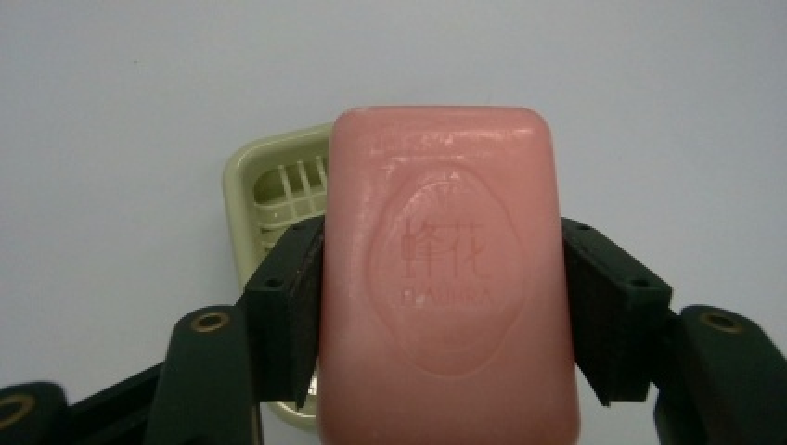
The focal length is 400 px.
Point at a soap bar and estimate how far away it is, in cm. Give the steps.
Pixel: (446, 356)
Edges: (323, 276), (563, 276)
Span in the image = 563 - 323 = 240 px
Actual span: about 4.9 cm
Depth = focal length * actual span / span in the image = 400 * 4.9 / 240 = 8.2 cm
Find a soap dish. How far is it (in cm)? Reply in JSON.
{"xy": [277, 167], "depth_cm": 18.4}
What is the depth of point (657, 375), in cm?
6.9
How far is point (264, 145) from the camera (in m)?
0.177
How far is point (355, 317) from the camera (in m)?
0.078
